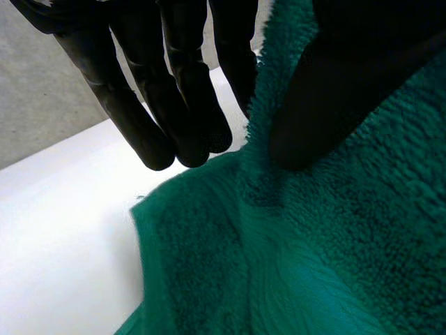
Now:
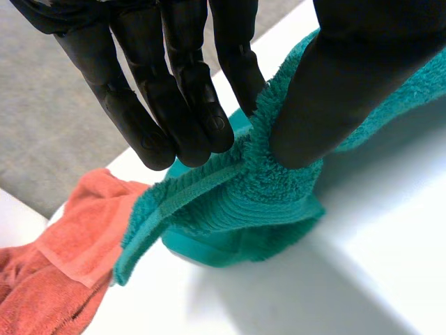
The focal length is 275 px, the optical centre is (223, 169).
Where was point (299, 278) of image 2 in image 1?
out of view
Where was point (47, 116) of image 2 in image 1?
out of view
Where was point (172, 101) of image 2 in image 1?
moved
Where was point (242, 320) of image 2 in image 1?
out of view
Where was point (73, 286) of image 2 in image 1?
out of view
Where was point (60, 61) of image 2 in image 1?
out of view
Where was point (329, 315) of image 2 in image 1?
out of view
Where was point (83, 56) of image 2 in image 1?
on the gripper
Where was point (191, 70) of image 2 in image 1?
moved
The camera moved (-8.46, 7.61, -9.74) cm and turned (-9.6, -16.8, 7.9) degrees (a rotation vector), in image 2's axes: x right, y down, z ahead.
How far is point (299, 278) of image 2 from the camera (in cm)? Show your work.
Match in image 1: out of view, so can't triangulate
Depth ≈ 19.9 cm
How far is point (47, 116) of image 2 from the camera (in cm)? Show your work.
Match in image 1: out of view, so can't triangulate
Depth ≈ 58.4 cm
